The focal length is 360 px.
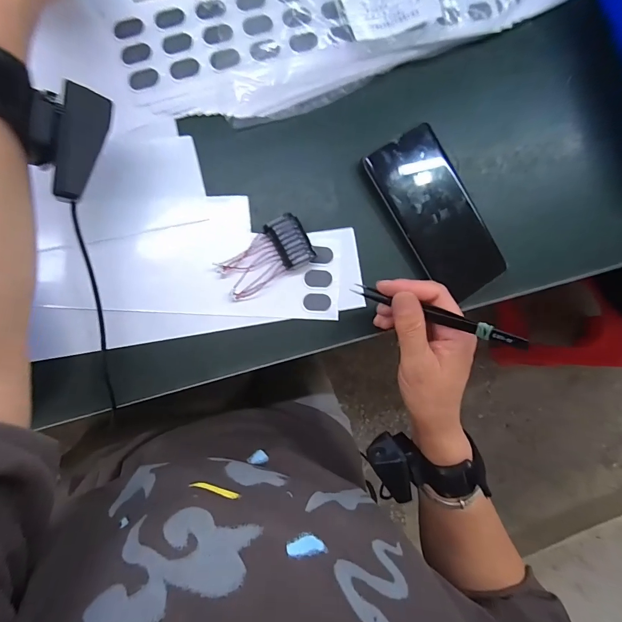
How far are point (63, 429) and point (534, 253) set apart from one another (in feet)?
1.868

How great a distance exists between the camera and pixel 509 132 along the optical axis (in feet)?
1.168

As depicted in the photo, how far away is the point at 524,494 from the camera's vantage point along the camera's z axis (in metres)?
1.180

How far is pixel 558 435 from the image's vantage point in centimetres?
111.4

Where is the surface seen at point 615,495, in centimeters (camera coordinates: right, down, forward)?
(99.8, 60.5, 116.8)

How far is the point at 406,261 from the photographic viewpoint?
1.079ft

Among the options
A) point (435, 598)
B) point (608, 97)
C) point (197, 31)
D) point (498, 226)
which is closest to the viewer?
point (435, 598)

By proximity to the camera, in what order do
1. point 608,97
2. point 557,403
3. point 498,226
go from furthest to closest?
point 557,403 → point 608,97 → point 498,226

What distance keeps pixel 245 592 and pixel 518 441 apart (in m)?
1.242

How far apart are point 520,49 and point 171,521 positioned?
50.4 centimetres

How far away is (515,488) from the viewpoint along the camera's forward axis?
118.6cm

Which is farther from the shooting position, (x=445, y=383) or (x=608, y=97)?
(x=608, y=97)

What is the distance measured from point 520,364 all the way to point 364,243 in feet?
3.167

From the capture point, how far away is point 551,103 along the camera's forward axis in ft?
1.187

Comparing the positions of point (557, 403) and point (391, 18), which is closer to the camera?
point (391, 18)

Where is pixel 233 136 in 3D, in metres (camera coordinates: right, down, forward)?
(-0.068, -0.153, 0.312)

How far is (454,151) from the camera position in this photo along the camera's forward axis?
13.58 inches

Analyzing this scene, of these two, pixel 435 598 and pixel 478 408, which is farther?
pixel 478 408

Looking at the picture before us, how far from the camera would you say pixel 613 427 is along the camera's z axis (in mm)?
1196

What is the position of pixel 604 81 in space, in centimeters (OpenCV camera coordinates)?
(30.7, -24.0, 37.2)

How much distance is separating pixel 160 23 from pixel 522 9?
1.094 ft

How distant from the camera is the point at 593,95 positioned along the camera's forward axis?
0.371 metres

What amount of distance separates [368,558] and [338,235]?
9.91 inches
